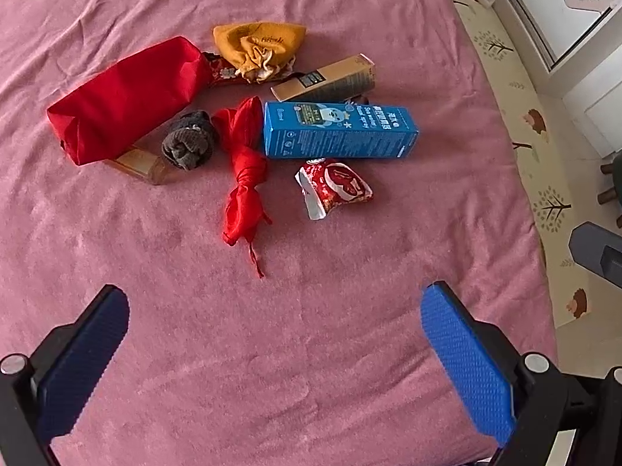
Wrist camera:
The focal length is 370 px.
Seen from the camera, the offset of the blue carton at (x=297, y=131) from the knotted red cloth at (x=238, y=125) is 6.4 centimetres to the right, 1.0 centimetres down and 2.5 centimetres back.
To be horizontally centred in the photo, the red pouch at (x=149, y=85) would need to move right.
